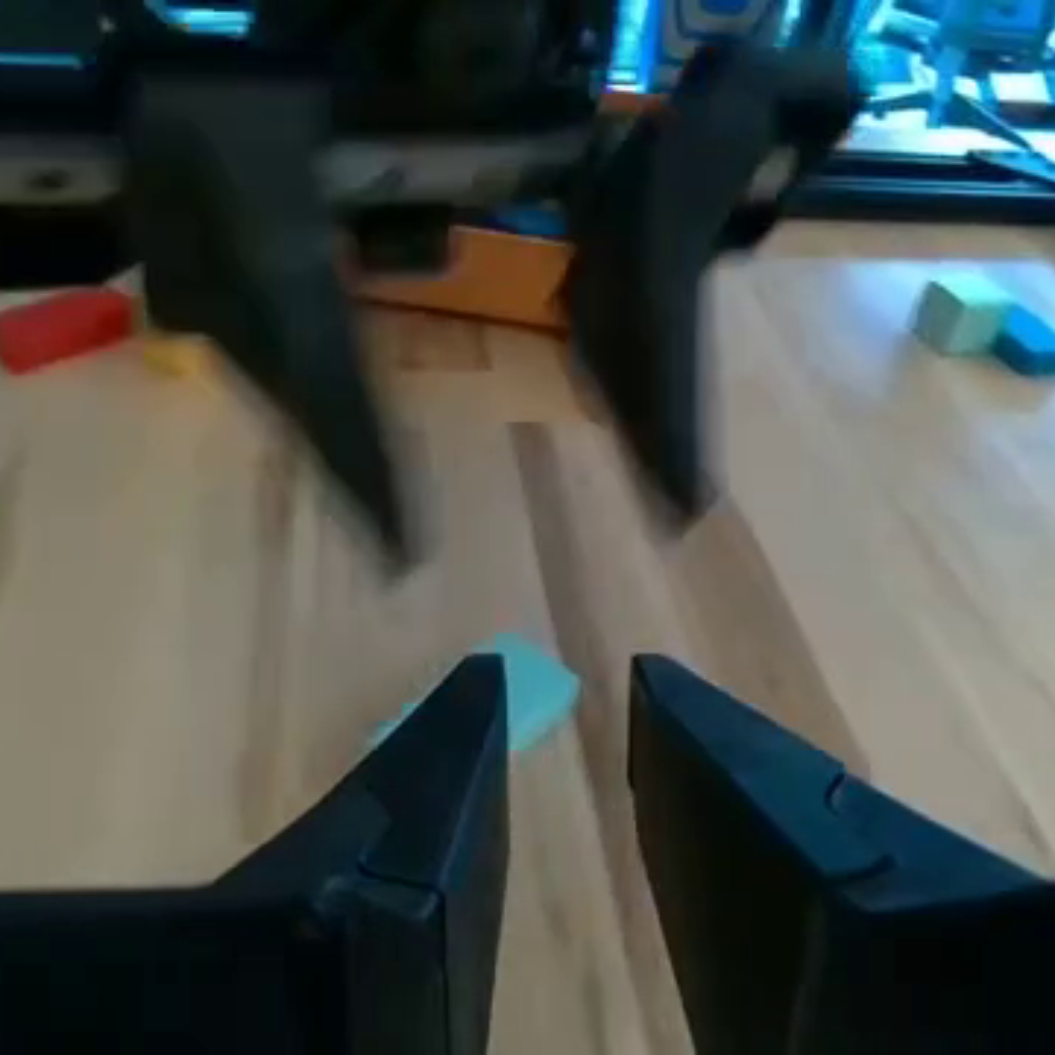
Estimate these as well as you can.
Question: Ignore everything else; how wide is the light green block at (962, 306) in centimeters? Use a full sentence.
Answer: Edge to edge, the light green block at (962, 306) spans 4.1 centimetres.

